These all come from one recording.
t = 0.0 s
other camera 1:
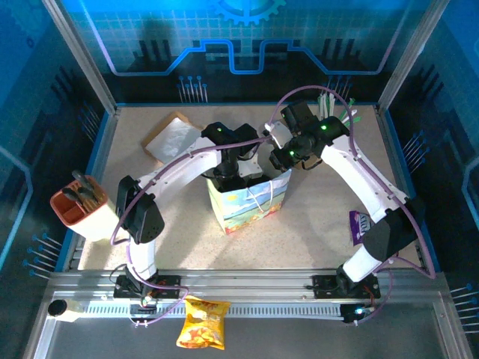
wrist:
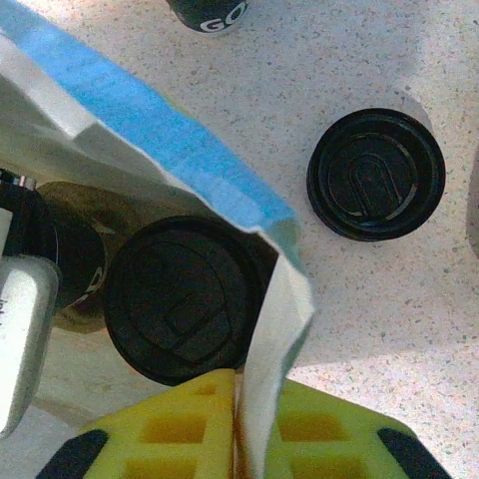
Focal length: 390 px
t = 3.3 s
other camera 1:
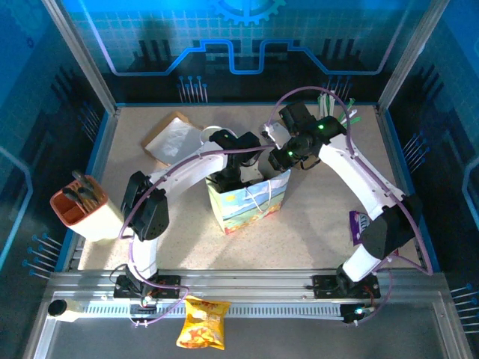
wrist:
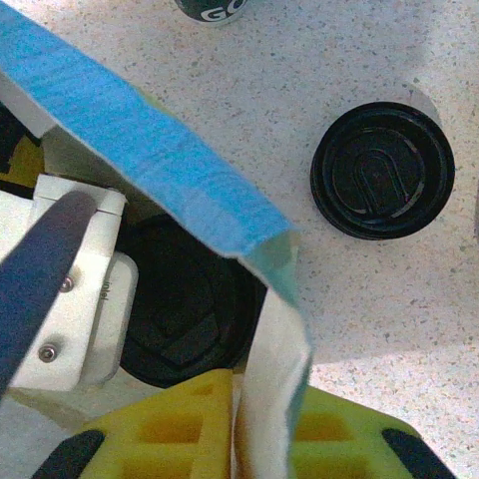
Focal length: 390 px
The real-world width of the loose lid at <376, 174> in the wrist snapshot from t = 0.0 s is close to 0.092 m.
